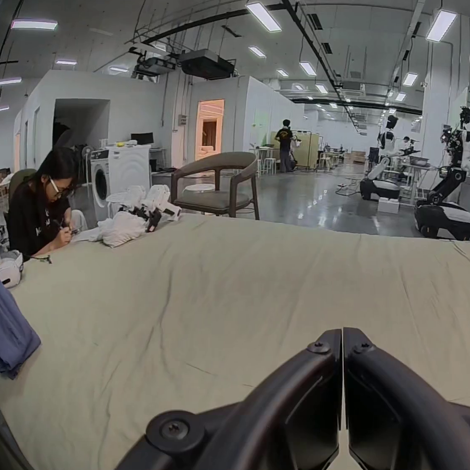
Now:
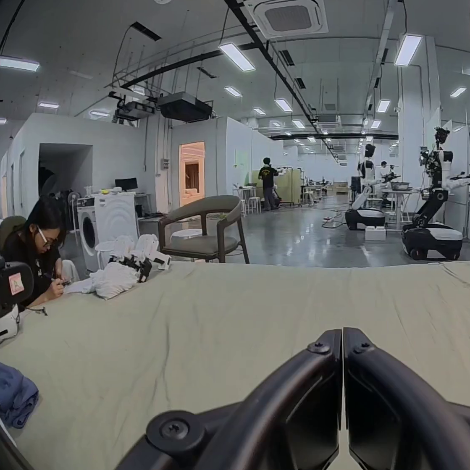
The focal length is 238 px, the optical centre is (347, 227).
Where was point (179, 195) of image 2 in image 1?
[195, 151]
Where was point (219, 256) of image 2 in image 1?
[230, 212]
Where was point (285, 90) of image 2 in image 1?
[311, 53]
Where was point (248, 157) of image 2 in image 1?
[268, 117]
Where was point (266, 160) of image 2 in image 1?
[286, 122]
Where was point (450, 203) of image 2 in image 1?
[467, 185]
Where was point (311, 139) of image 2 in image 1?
[332, 105]
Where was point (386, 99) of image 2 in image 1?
[413, 73]
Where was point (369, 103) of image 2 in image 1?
[396, 75]
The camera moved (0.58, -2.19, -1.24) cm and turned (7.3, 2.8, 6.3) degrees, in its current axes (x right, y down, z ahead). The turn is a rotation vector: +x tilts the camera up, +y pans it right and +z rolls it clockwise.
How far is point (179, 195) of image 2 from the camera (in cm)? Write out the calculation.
Same point in image 1: (195, 151)
Lens distortion: too large to triangulate
Depth ≈ 628.5 cm
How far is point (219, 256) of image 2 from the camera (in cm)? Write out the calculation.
Same point in image 1: (230, 212)
Lens distortion: too large to triangulate
Depth ≈ 132.3 cm
